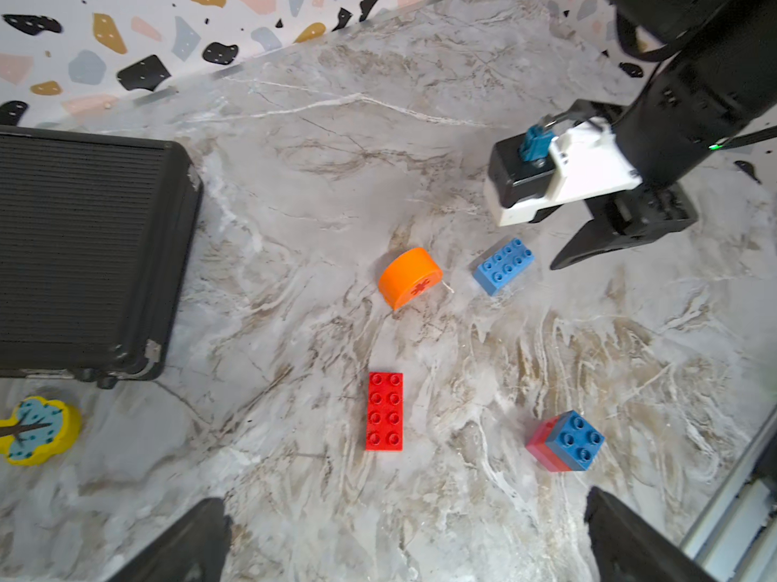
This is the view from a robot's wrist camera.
Operator: Robot, how far are your fingertips from the black case seen at (44,223)? Use centimetres.
Robot: 38.3
Operator: Operator question: is the red square seen at (386,383) to the gripper's left in this view?
Robot: yes
Operator: Is 40 cm more than the distance from the fingertips to the small blue brick seen at (501,266)?
Robot: yes
